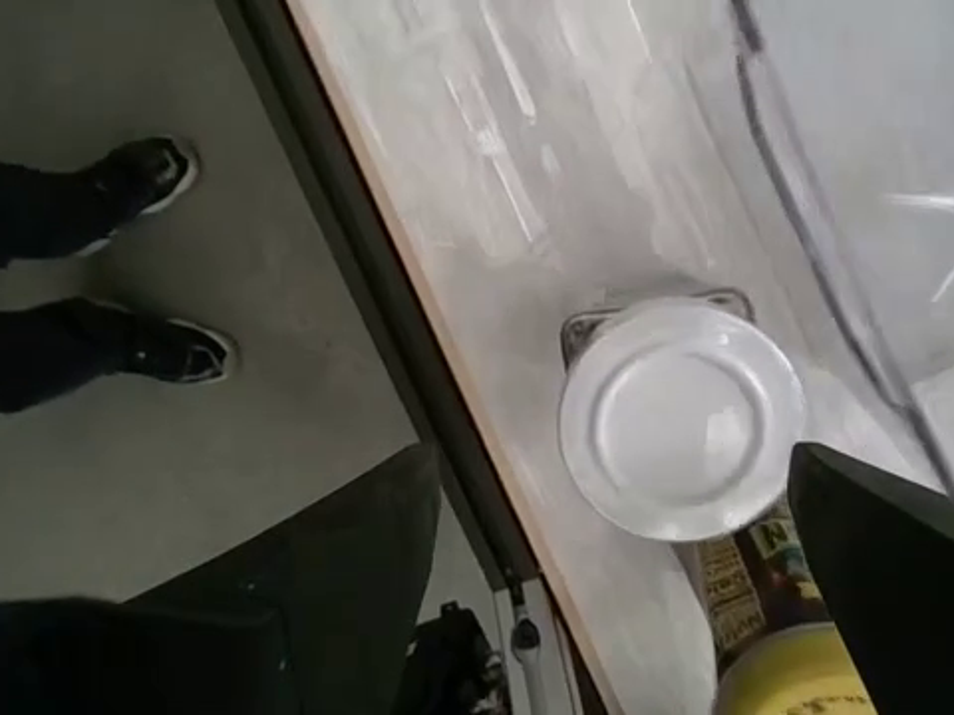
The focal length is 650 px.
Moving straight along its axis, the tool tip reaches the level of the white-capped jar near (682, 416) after 1.2 inches.
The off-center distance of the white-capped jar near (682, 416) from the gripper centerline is 0.7 inches to the right.
